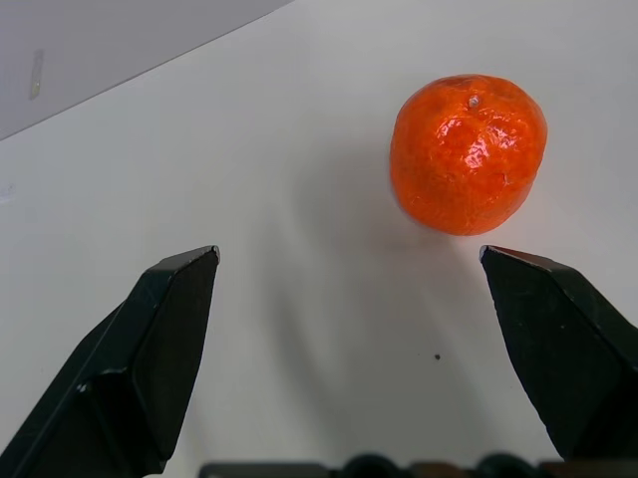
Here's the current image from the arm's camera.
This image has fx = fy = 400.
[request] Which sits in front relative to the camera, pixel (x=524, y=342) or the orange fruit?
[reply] Pixel (x=524, y=342)
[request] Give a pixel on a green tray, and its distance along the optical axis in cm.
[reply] The camera can't see the green tray from here.
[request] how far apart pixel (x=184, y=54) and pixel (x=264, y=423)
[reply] Approx. 27.7 centimeters
